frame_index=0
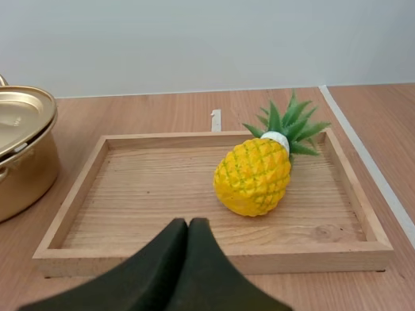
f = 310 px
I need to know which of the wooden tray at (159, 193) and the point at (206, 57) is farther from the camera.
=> the point at (206, 57)
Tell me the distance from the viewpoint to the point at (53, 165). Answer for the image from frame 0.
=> 327 mm
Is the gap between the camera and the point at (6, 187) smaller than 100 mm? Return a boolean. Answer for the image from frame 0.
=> false
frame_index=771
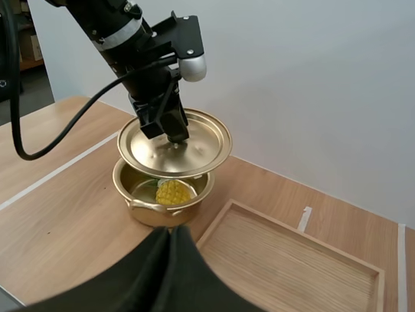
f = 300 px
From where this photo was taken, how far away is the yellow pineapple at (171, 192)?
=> 482 mm
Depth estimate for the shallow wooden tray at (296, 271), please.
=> 440 mm
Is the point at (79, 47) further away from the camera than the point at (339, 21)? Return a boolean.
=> true
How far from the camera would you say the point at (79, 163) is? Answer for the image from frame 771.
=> 592 mm
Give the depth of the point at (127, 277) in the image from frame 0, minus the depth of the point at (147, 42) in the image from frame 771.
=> -262 mm
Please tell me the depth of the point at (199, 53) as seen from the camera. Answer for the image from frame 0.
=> 442 mm
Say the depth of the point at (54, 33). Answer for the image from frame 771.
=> 748 mm
